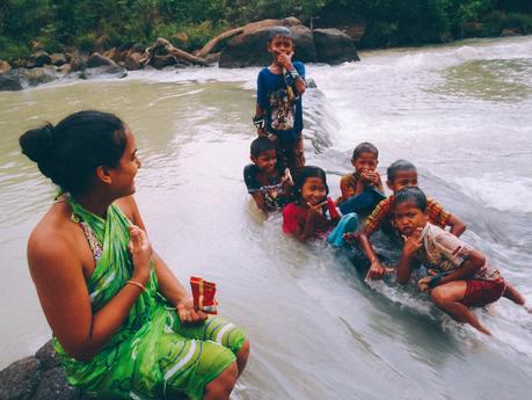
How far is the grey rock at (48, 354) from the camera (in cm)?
235.7
